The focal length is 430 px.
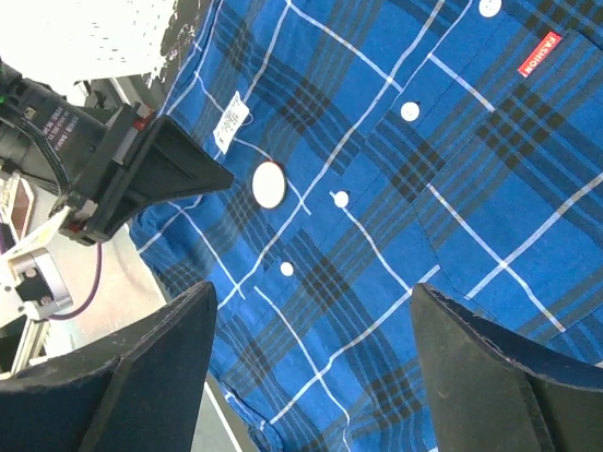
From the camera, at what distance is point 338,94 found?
1.115 ft

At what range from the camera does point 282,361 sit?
397 mm

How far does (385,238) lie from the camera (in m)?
0.317

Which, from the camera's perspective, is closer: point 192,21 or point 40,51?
point 192,21

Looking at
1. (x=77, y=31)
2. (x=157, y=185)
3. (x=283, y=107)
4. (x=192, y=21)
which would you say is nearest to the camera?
(x=157, y=185)

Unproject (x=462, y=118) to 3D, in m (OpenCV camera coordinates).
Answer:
(0.105, -0.070, 0.274)

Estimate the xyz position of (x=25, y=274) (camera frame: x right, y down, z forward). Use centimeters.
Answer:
(-16.3, 2.9, 25.7)

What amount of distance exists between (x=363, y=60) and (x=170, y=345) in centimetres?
27.4

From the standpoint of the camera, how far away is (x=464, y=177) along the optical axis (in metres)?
0.274

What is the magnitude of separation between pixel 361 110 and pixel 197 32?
0.237 m

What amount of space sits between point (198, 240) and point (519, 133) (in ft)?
1.077

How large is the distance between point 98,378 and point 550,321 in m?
0.249

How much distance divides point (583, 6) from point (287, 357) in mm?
335

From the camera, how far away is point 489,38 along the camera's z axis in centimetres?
25.5

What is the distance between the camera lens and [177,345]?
0.350ft

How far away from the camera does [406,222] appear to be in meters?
0.305

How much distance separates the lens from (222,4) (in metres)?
0.416

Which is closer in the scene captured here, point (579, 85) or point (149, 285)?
point (579, 85)

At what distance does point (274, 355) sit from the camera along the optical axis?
1.328 feet

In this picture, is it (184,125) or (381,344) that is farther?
(184,125)

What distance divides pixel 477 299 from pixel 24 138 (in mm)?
301

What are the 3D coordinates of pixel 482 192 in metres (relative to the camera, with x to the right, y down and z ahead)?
(0.115, -0.021, 0.267)

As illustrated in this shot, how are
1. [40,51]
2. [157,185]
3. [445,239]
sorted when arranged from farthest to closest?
[40,51], [157,185], [445,239]
